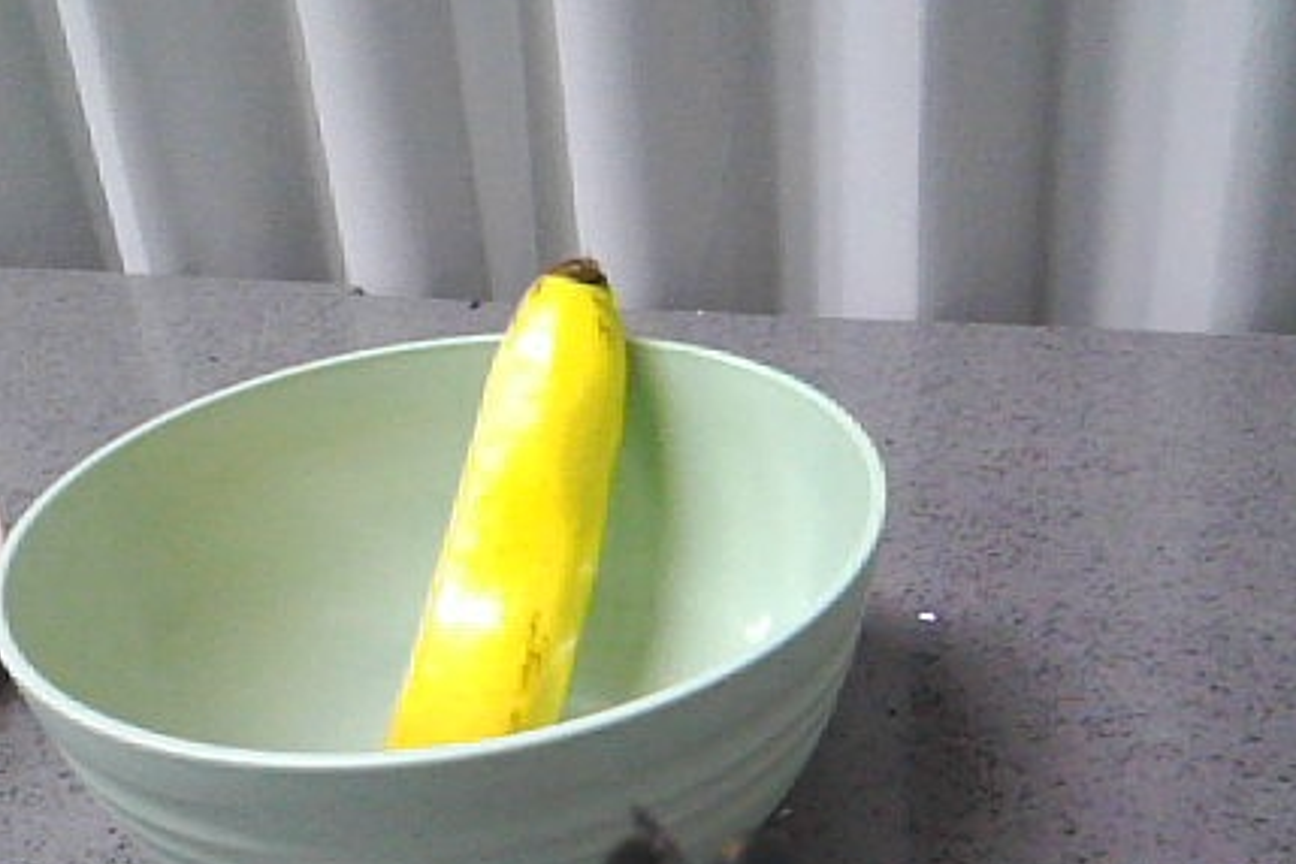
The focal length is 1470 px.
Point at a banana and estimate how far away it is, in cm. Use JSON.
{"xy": [518, 524], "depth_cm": 36.9}
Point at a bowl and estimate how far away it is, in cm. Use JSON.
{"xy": [312, 838], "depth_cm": 26.3}
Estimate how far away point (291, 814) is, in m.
0.259
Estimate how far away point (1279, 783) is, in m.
0.377
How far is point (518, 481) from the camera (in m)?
0.373
